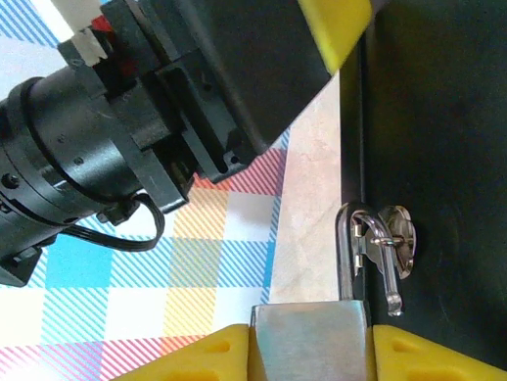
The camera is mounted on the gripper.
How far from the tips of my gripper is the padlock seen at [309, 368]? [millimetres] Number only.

16

